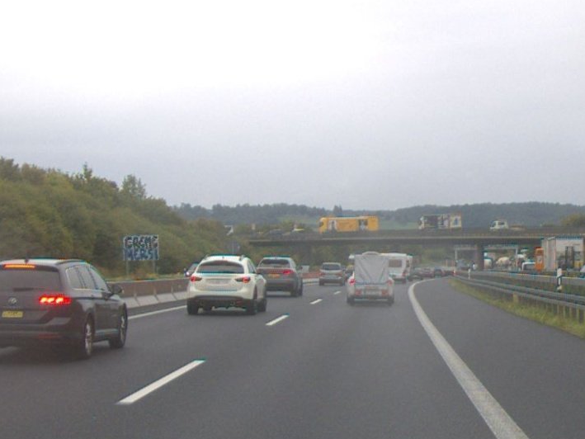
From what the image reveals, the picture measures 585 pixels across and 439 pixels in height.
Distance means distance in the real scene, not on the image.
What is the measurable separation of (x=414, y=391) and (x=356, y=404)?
1.61 m

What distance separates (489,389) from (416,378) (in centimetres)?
192

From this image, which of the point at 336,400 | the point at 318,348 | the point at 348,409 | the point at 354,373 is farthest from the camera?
the point at 318,348

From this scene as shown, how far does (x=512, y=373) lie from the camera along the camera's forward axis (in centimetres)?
1848

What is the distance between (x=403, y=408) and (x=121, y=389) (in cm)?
378

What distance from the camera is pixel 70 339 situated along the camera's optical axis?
19337 millimetres

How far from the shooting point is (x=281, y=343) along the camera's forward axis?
24.9 metres

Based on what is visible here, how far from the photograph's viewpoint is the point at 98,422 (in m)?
12.6

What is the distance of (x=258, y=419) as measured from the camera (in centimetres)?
1311

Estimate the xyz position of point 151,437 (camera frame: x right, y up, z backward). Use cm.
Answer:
(-122, -180, -1164)

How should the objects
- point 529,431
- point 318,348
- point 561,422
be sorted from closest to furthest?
point 529,431, point 561,422, point 318,348

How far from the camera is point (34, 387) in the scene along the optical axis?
16358 mm

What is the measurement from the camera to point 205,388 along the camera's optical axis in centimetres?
1619

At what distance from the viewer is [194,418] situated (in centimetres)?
1325

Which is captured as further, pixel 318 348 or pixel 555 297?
pixel 555 297

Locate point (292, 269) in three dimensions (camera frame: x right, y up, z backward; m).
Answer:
(0.02, -2.11, -58.80)

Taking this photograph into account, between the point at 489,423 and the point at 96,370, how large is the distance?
25.0 feet

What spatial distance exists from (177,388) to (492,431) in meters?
5.14

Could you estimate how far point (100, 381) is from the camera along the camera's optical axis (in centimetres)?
1703

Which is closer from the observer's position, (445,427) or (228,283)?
(445,427)

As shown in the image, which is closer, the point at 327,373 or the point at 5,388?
the point at 5,388

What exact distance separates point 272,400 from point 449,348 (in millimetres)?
9677

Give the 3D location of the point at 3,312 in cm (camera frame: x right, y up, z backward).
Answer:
(-403, -125, -1906)
